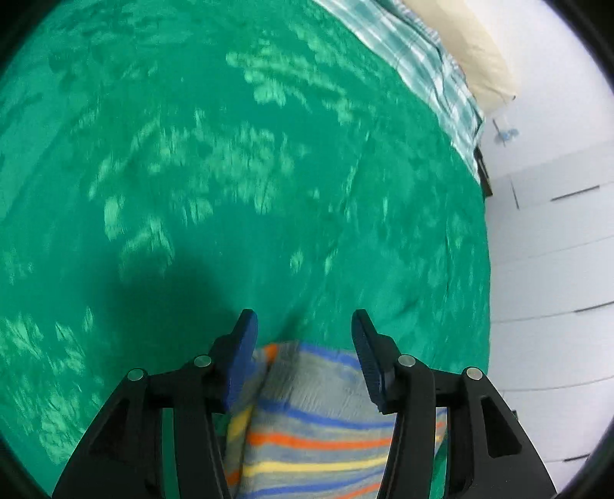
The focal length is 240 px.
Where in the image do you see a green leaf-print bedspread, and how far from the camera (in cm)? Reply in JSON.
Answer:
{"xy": [269, 173], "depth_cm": 17.8}

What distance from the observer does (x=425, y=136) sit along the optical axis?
0.442 meters

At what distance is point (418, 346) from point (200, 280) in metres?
0.269

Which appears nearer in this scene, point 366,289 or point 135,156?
point 135,156

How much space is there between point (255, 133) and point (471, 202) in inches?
26.87

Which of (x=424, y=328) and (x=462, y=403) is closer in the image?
(x=462, y=403)

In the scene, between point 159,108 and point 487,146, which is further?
point 487,146

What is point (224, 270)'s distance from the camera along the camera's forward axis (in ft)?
0.477

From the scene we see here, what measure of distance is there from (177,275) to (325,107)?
0.240 metres

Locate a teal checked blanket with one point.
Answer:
(415, 61)

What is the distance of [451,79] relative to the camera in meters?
0.707

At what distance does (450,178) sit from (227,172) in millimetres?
544

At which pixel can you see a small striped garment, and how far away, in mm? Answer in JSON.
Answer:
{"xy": [322, 415], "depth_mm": 160}

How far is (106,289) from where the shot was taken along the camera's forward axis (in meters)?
0.099

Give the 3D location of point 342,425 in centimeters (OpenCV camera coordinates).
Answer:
(3.5, 15.6, 17.0)

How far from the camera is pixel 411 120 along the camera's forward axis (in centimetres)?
41.5

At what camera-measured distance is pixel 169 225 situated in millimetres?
129

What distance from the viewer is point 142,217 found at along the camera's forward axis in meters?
0.118

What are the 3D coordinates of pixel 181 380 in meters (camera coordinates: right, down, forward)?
(-0.040, 0.041, 0.061)

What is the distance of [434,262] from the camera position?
32.1 cm
